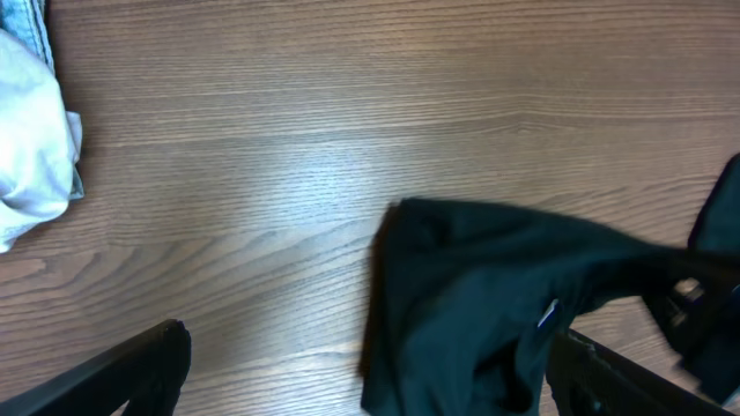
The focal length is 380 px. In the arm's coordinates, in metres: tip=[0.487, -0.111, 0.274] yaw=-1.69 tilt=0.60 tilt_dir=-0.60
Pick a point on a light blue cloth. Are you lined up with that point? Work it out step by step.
Light blue cloth: pixel (21, 22)
Going straight down, the gripper lands at: (283, 262)
Offset right in the picture: about -0.197 m
Offset up in the picture: about 0.182 m
Picture right, in the arm's axes = (cos(yaw), sin(yaw)) = (cos(-1.69), sin(-1.69)) = (-0.119, -0.993)
Picture up, in the arm's axes = (-sin(yaw), cos(yaw)) = (0.993, -0.119)
Move = offset right * picture right + offset up * picture up = -0.197 * (-0.119, -0.993) + 0.182 * (0.993, -0.119) = (0.204, 0.174) m
Goal = tip + move = (0.487, -0.111) + (0.204, 0.174) = (0.691, 0.063) m
Distance to move = sqrt(0.204^2 + 0.174^2) = 0.268 m
Lined up (within 0.02 m)? 0.268 >= 0.02, so no
